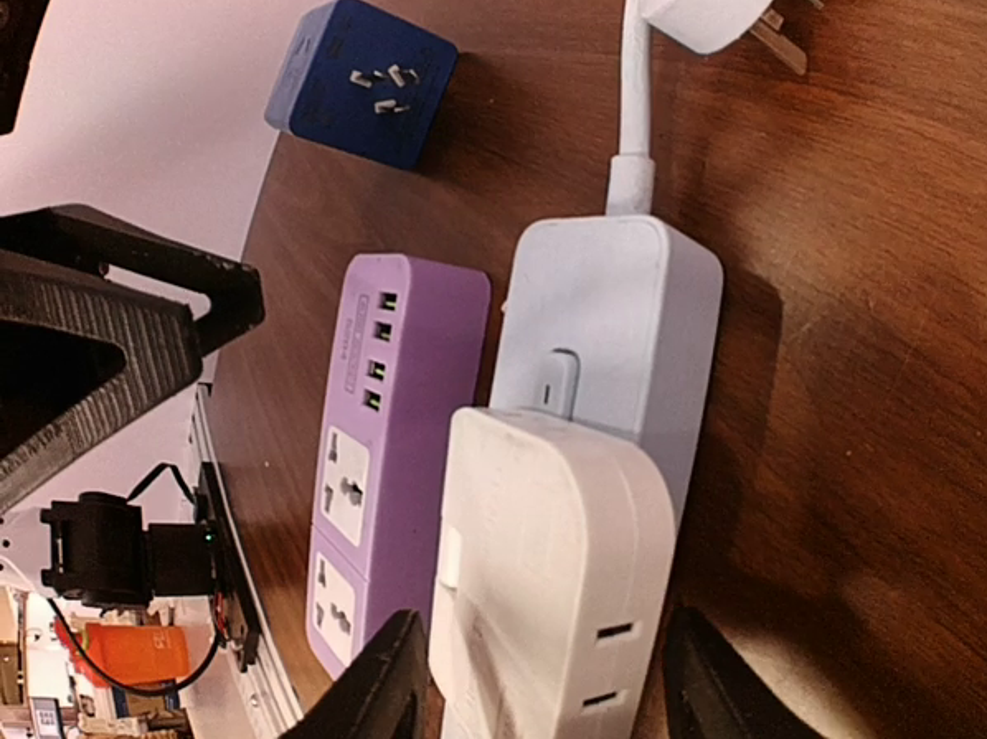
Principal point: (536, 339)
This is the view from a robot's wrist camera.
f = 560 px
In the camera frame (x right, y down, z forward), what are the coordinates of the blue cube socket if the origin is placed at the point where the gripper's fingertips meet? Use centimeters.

[-7.0, -15.9, 10.8]

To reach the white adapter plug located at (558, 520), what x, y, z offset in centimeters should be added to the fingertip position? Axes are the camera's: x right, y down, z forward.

[0.1, -2.9, -1.7]

